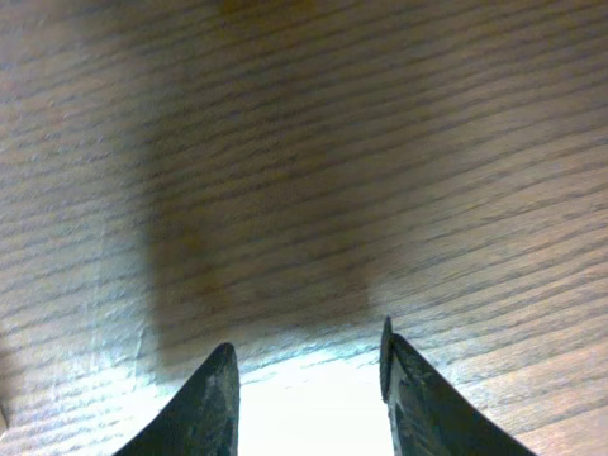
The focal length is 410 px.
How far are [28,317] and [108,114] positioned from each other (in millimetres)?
55

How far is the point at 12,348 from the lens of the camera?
0.103 m

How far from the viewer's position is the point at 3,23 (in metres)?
0.093

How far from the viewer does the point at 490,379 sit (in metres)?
0.117

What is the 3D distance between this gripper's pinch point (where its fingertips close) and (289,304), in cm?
2.0

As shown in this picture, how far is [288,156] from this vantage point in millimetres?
103

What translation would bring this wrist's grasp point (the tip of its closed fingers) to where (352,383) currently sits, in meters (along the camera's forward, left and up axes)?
(0.018, -0.014, -0.008)

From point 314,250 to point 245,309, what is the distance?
24mm

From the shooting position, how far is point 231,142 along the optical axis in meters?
0.101

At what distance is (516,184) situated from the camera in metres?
0.109

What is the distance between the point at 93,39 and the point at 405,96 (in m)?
0.076

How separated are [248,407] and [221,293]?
33 mm

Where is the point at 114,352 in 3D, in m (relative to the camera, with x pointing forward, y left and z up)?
(0.106, 0.049, -0.032)

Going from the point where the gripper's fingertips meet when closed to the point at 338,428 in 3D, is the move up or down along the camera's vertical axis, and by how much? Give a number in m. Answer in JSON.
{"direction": "down", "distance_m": 0.022}

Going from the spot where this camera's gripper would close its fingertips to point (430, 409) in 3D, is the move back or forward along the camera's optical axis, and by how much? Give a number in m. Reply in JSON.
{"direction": "back", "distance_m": 0.031}

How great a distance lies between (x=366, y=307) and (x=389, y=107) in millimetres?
52

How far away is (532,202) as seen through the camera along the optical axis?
0.110m

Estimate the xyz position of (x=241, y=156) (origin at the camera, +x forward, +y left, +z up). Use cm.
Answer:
(10.2, 1.6, 1.8)

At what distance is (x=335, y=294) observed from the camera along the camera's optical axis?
10.9cm

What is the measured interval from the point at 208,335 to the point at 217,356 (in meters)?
0.025

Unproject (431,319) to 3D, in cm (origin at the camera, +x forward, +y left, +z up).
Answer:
(11.2, -3.5, -2.5)

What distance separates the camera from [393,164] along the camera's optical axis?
106 millimetres
